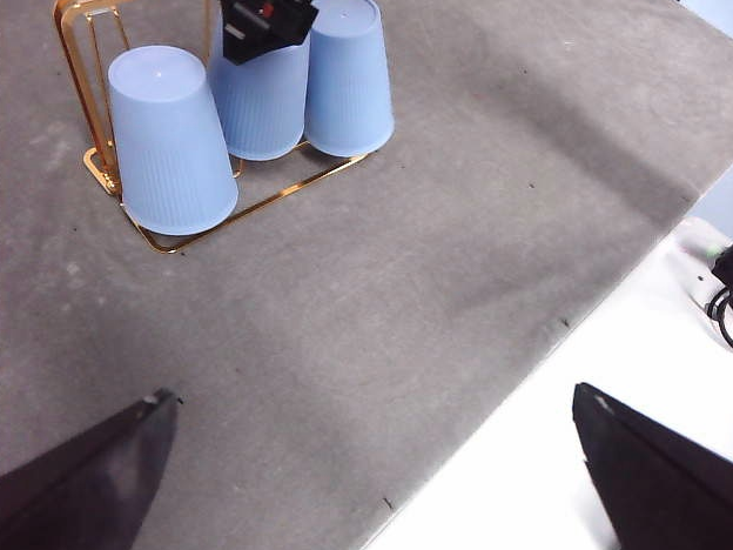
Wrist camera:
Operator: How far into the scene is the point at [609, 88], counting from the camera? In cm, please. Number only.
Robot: 67.3
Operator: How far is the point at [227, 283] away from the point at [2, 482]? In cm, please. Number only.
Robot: 35.1
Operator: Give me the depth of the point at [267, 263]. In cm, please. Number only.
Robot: 44.6
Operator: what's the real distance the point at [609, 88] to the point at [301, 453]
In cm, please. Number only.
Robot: 58.7
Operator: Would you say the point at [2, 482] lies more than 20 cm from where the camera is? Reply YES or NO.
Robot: NO.
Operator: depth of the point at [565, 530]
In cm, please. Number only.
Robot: 37.6
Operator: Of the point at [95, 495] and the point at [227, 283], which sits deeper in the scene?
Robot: point at [227, 283]
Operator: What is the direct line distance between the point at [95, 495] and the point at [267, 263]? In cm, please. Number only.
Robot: 35.7
